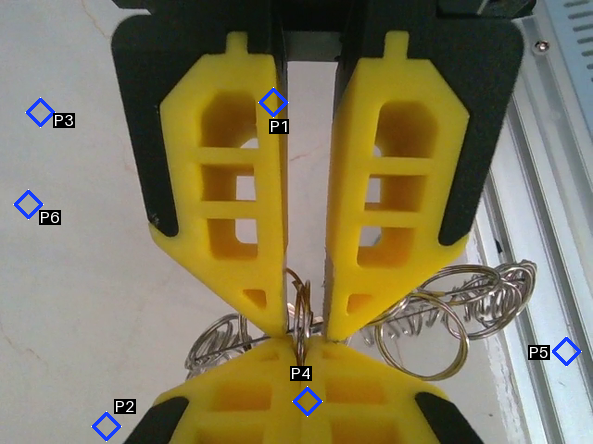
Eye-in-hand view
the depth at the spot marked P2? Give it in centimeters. 26.2 centimeters
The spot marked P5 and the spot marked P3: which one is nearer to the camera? the spot marked P5
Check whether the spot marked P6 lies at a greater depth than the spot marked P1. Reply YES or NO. YES
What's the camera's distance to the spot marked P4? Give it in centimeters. 6.2 centimeters
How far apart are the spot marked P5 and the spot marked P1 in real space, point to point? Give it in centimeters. 25.9 centimeters
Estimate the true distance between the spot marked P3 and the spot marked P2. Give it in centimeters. 27.9 centimeters
